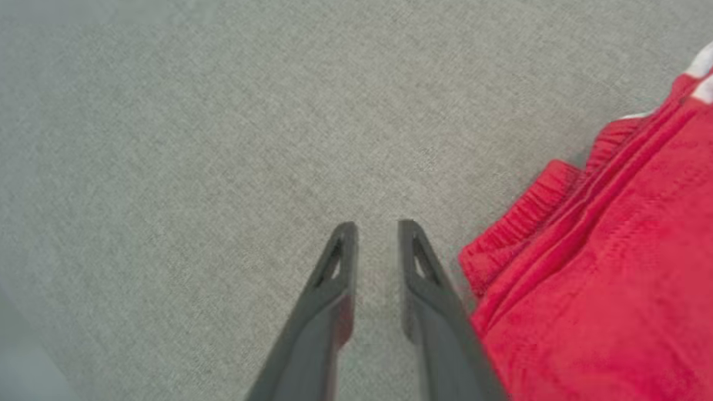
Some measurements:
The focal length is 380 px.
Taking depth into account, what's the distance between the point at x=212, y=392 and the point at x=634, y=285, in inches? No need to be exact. roughly 7 inches
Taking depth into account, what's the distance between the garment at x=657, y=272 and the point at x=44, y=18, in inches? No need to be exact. roughly 15 inches
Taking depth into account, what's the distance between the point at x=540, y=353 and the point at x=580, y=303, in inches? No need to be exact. roughly 1 inch
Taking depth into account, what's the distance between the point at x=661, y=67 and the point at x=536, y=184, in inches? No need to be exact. roughly 4 inches
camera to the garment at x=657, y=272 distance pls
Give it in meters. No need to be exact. roughly 0.13 meters
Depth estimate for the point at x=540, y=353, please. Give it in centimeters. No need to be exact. roughly 13 centimeters
